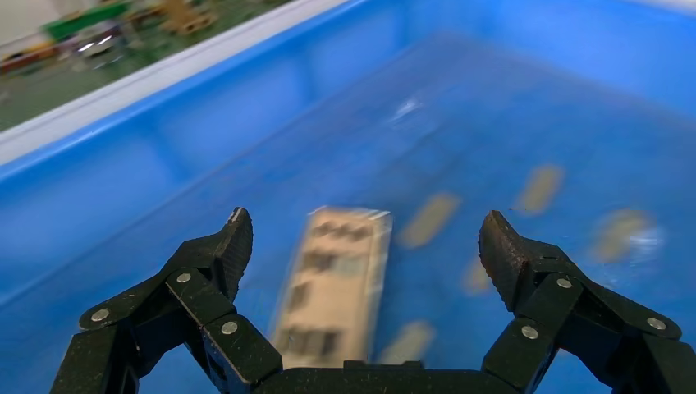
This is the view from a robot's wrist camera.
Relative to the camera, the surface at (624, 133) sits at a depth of 28.0cm.
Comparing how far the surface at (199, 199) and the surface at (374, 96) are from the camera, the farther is the surface at (374, 96).
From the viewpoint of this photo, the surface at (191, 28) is 225.2cm away.
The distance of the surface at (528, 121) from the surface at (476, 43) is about 13.2cm.
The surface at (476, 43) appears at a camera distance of 38.1cm.
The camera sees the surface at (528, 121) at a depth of 30.0cm.
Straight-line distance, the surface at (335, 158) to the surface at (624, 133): 23.0cm.
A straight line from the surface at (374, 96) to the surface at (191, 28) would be 239.1cm long.
